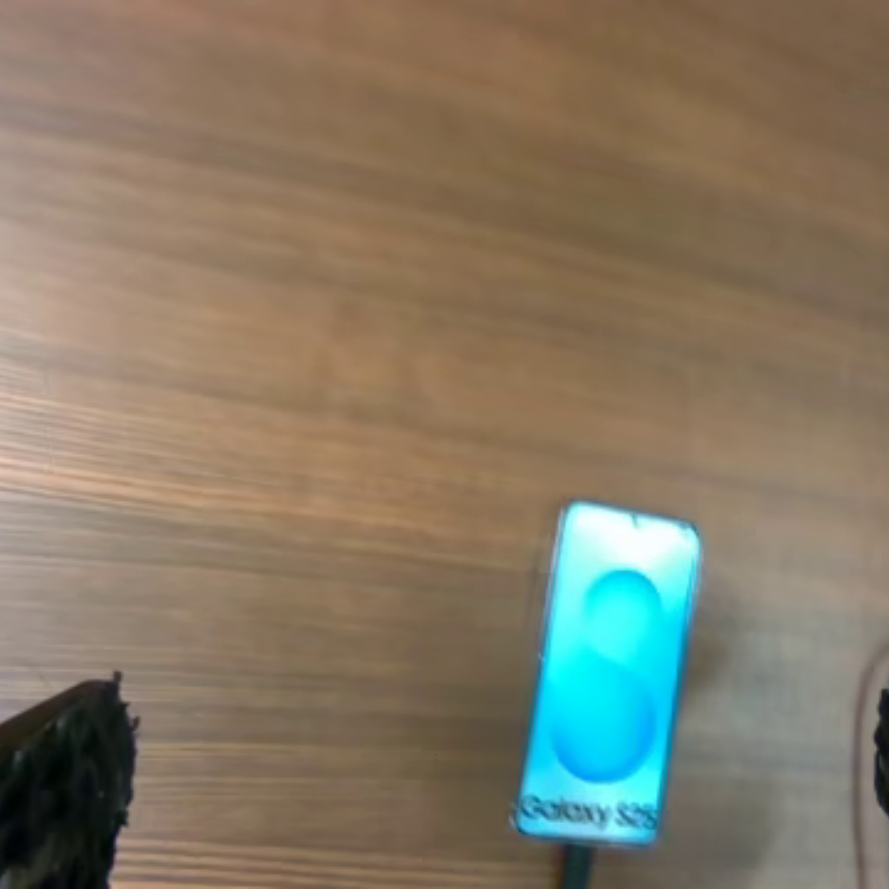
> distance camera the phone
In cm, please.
The camera is 36.5 cm from the phone.
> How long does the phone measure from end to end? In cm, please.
Around 14.6 cm, longest side.
